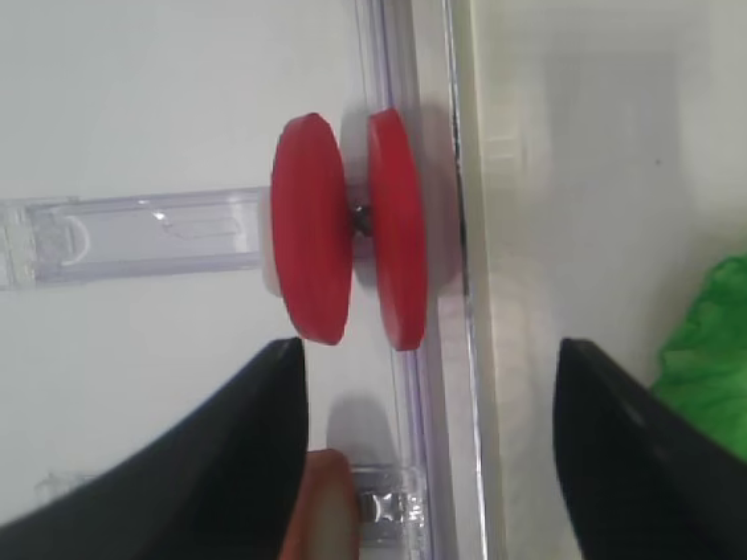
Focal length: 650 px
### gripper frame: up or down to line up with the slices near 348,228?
Down

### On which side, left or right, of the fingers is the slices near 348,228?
Left

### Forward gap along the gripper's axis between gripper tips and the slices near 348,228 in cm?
Around 13.5 cm

